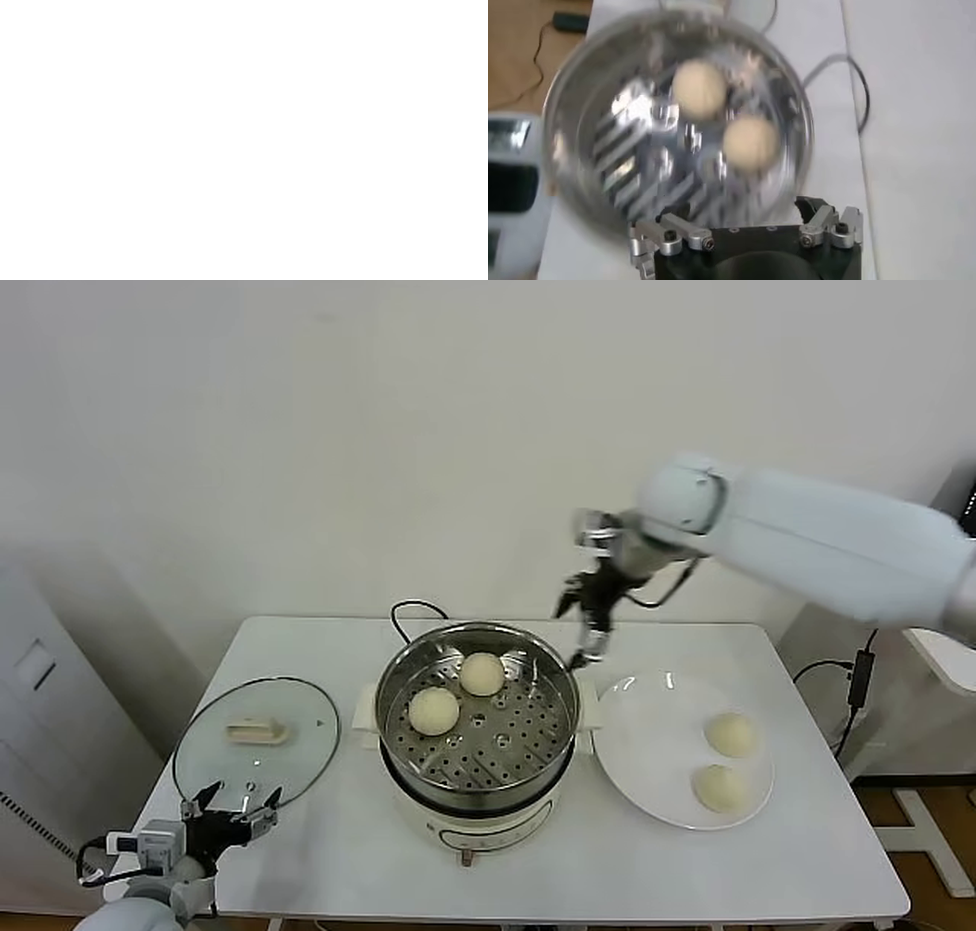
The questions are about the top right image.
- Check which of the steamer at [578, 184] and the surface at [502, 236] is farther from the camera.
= surface at [502, 236]
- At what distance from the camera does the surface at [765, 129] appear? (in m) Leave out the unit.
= 0.333
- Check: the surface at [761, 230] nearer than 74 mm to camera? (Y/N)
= N
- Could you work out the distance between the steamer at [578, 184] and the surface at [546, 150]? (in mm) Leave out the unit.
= 58
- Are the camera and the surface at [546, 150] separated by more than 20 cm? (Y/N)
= Y
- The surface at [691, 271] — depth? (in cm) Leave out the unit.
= 12.8
